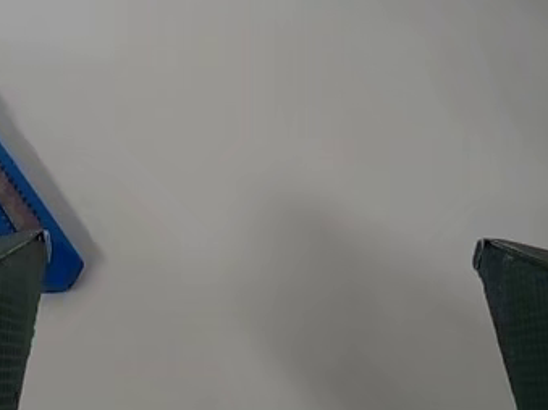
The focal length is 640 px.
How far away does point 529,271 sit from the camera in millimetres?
90

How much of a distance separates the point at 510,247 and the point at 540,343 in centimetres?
1.7

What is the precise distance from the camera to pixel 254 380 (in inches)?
5.57

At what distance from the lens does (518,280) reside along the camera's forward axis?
94 millimetres

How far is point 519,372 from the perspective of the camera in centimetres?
9.1

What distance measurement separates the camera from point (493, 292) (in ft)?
0.332

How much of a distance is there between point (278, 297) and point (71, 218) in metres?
0.067

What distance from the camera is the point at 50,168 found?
0.634ft

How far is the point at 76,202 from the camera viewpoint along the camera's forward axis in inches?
7.25

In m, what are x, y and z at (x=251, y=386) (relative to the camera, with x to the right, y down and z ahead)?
(-0.005, 0.040, 0.140)

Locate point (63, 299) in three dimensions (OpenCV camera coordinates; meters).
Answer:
(-0.055, 0.025, 0.162)

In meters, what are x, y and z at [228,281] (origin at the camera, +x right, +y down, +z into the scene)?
(-0.012, 0.019, 0.161)

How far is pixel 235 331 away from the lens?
150 mm

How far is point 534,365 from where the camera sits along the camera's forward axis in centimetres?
8.7
